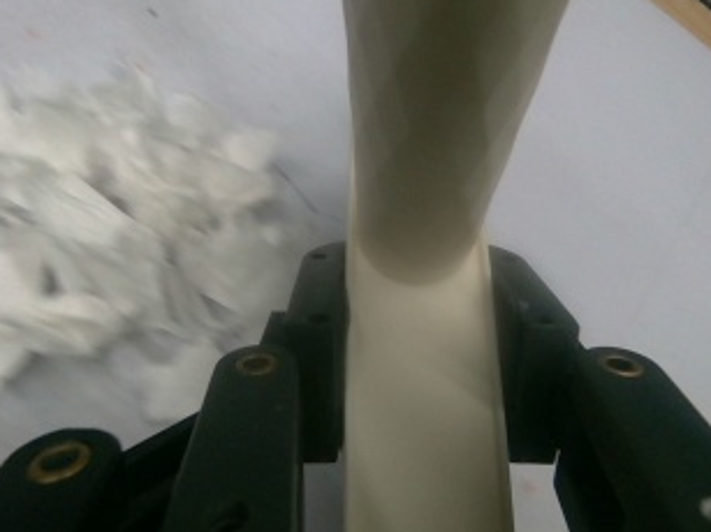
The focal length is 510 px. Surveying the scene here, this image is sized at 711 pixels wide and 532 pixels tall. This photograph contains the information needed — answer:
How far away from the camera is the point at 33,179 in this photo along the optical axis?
0.520ft

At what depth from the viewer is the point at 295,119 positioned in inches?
7.83

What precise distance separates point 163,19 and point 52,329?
0.133 meters

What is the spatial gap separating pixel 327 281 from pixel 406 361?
0.068 feet

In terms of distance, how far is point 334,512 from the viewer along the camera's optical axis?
0.133 meters

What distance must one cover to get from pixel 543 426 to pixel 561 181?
6.78 inches

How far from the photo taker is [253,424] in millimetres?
61

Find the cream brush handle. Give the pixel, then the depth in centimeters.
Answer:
(422, 375), 8.4 centimeters

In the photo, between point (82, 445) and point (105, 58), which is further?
point (105, 58)

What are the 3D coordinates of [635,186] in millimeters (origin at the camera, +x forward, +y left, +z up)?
(239, -135, 39)

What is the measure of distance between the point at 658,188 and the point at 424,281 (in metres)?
0.207

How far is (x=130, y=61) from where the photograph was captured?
0.190 metres

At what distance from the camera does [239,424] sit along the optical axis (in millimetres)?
61

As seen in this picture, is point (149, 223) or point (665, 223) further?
point (665, 223)

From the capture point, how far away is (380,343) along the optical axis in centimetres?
8.8

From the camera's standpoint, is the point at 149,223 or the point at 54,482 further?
the point at 149,223

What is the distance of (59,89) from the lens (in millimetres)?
176

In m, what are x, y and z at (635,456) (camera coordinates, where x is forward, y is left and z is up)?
(0.054, -0.031, -0.021)
